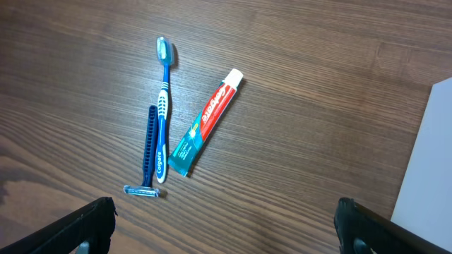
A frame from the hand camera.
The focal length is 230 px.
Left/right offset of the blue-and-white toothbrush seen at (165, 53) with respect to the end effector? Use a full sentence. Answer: In the left-right direction, the blue-and-white toothbrush seen at (165, 53) is displaced from the claw by 78 mm left.
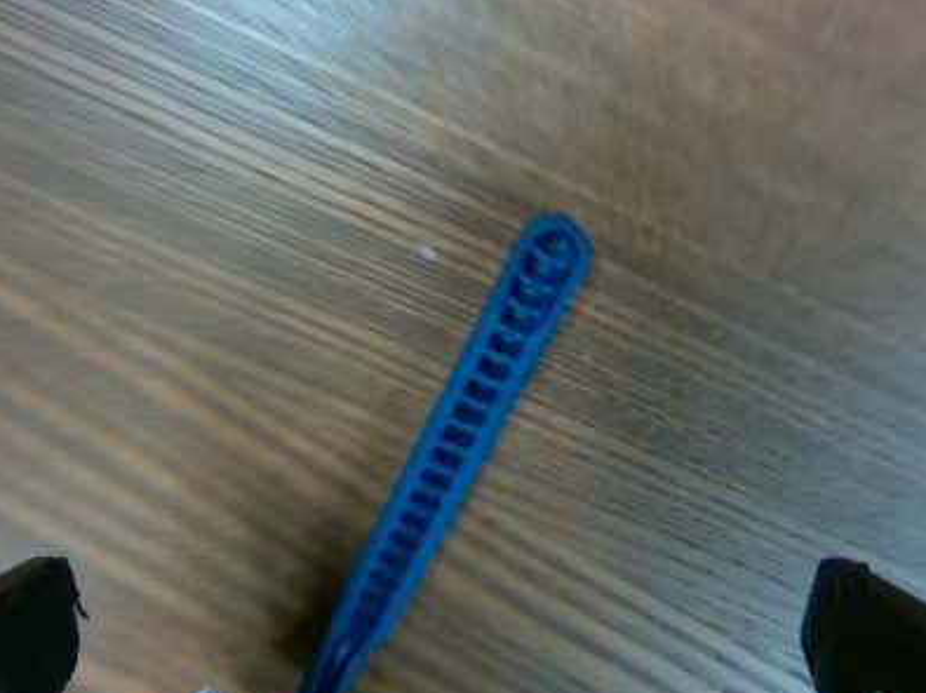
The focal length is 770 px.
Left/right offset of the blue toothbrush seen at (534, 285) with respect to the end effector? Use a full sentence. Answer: In the left-right direction, the blue toothbrush seen at (534, 285) is displaced from the claw by 15 mm right.
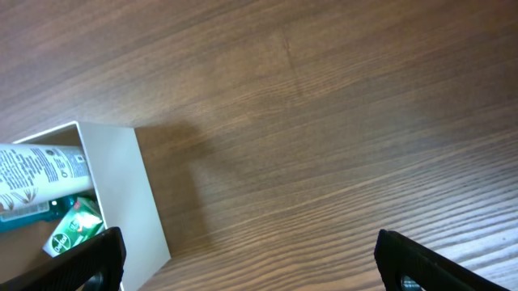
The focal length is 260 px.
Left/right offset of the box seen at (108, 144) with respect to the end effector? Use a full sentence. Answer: In the left-right direction, the box seen at (108, 144) is displaced from the claw by 169 mm left.
